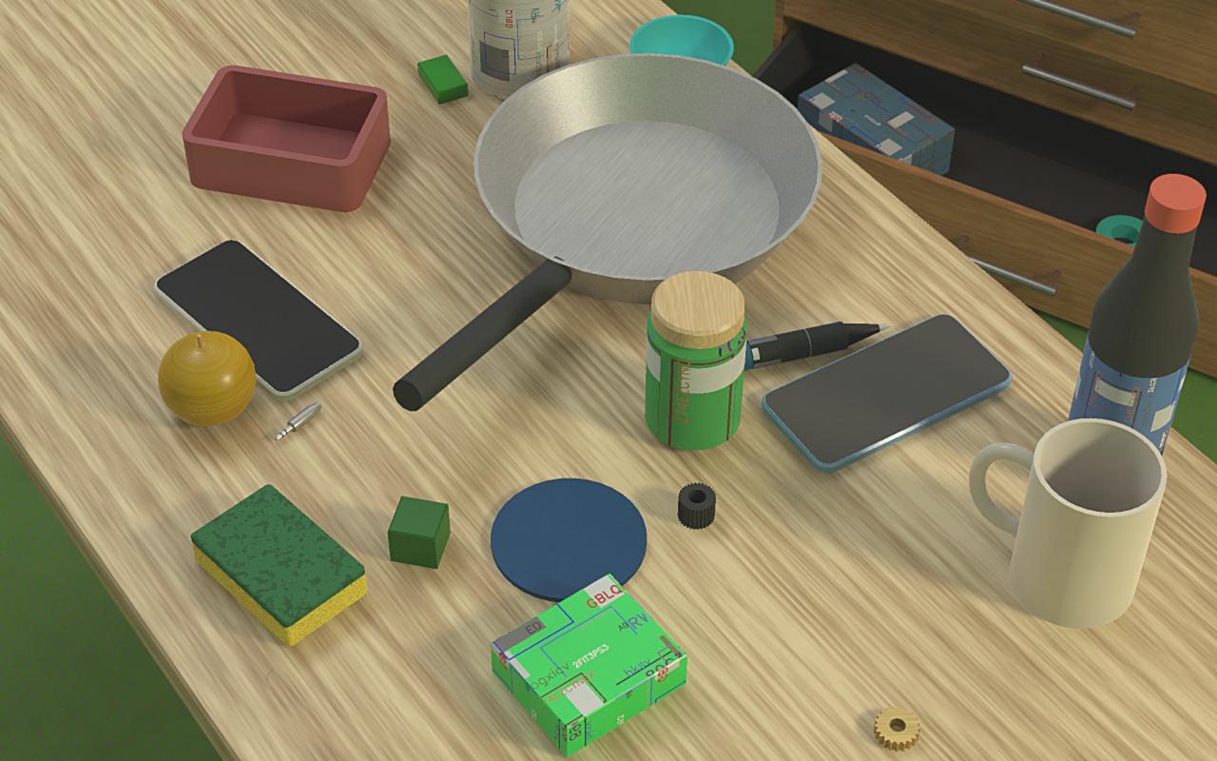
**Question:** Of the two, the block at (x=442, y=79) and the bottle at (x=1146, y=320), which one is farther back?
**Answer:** the block

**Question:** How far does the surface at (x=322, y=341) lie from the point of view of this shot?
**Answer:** 141 centimeters

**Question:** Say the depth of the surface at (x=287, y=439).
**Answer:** 136 centimeters

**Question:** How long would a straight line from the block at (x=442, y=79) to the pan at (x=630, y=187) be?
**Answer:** 18 centimeters

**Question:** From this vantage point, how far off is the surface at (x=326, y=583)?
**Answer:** 125 centimeters

